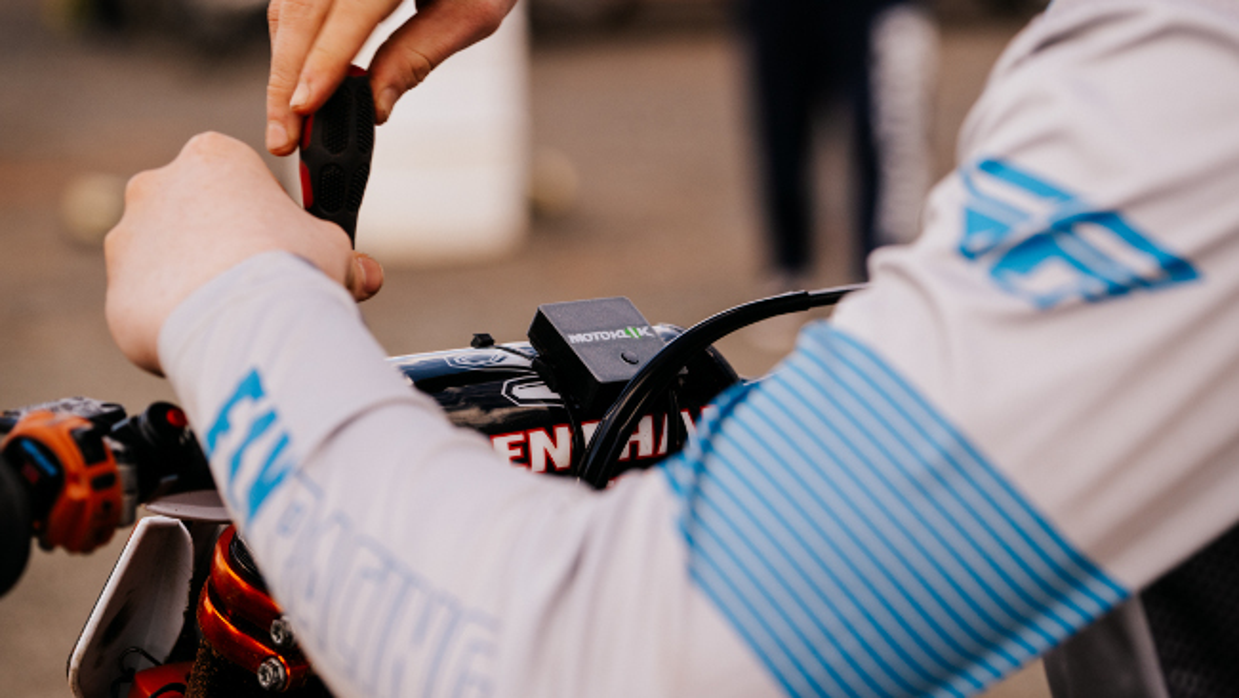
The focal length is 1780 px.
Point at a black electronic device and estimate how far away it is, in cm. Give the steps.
Location: (593, 348)
Edge pixels: (534, 348), (662, 348)
Size in the image = 662 - 534 = 128 px
Actual size ≈ 6.7 cm
Depth = focal length · actual size / size in the image = 1780 · 6.7 / 128 = 93.2 cm
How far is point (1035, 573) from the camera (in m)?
0.646
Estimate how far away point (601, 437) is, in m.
0.878
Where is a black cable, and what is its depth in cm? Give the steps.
Location: (673, 365)
Edge pixels: (580, 470), (862, 285)
Size in the image = √((862 - 580)² + (470 - 285)²) = 337 px
Actual size ≈ 16.8 cm
Depth = focal length · actual size / size in the image = 1780 · 16.8 / 337 = 88.7 cm
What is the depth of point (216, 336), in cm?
70.3
